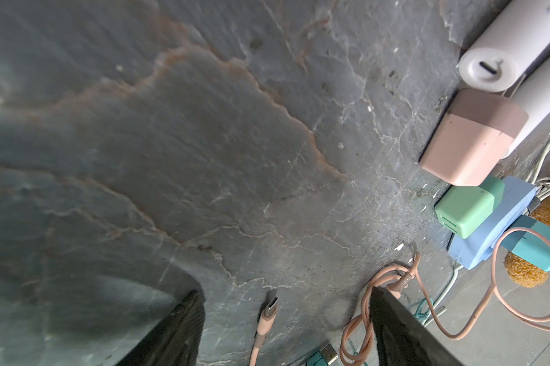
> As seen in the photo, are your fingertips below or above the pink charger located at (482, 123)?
The fingertips appear below the pink charger located at (482, 123) in the photo.
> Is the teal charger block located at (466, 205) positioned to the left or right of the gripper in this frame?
Right, judging by the image.
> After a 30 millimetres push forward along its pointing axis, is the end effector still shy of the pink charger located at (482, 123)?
yes
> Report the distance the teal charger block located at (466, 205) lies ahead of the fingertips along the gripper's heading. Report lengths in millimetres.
87 millimetres or so.
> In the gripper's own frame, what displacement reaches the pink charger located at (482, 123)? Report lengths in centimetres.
You'd move 9.8 centimetres right, 6.0 centimetres up and 5.0 centimetres forward.
